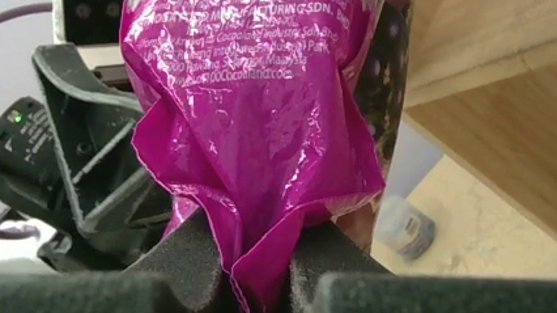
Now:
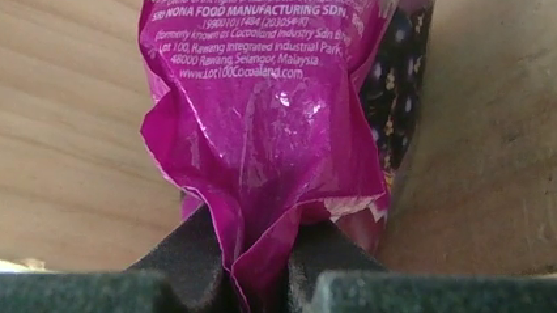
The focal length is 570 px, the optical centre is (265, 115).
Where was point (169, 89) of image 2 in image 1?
moved
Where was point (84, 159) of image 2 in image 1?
out of view
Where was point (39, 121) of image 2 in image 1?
out of view
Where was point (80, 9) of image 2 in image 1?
out of view
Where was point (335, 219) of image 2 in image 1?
on the gripper
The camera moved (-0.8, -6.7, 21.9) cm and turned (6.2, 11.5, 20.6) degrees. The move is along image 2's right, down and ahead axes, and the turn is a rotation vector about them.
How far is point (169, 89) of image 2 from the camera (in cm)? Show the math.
Match in image 1: it moved, so can't triangulate
Depth ≈ 9.7 cm
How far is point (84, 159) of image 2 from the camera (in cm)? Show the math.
Match in image 1: out of view, so can't triangulate
Depth ≈ 21.9 cm
